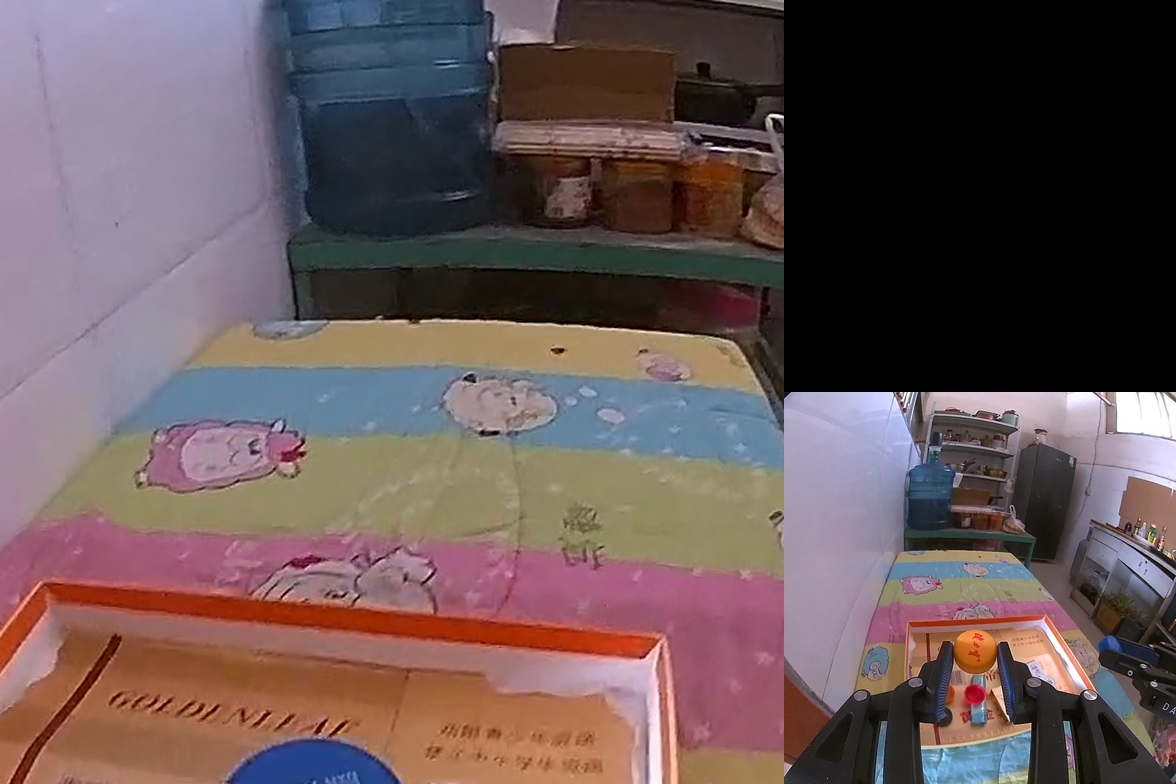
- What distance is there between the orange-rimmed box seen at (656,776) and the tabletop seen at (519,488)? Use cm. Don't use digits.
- Twenty-five centimetres
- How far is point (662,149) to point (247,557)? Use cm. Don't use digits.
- Eighty-four centimetres
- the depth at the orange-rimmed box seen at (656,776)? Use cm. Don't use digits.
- Twenty-nine centimetres
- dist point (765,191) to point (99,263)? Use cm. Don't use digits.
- Eighty-six centimetres
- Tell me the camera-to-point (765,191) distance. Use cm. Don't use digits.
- One hundred five centimetres
